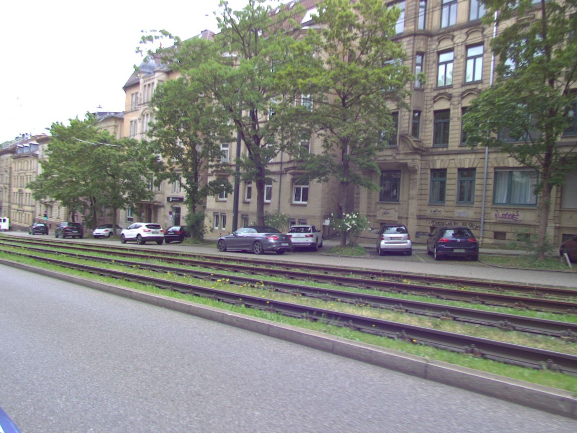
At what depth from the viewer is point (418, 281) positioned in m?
9.26

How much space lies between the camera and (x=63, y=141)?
42.4m

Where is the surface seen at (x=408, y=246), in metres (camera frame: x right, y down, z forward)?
(5.84, 1.43, 18.70)

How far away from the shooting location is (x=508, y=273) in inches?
470

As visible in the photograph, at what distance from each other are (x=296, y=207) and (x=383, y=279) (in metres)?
20.1

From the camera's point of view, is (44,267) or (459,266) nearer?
(44,267)

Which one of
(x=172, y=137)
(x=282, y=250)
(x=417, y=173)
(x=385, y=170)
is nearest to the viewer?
(x=282, y=250)

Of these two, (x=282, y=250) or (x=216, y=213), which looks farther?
(x=216, y=213)

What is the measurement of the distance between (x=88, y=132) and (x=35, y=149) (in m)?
46.8

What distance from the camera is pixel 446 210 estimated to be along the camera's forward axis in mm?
22227

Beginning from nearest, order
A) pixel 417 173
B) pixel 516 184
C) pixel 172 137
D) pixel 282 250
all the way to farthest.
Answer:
pixel 282 250
pixel 516 184
pixel 417 173
pixel 172 137

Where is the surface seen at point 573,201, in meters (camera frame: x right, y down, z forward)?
(13.68, -0.71, 18.33)

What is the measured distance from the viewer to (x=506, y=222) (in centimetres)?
2008

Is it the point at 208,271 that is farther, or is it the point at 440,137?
the point at 440,137

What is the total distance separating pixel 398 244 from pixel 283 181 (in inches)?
545

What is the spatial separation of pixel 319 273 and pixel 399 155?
573 inches

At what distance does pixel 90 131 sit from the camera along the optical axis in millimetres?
40420

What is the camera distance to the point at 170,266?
43.1 ft

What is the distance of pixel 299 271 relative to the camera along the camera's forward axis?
11866mm

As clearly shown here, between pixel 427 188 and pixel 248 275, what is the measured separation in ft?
52.1

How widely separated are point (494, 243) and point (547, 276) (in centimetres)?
968

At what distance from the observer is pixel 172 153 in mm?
29517

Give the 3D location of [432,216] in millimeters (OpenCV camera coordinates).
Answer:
(8525, 19, 22622)
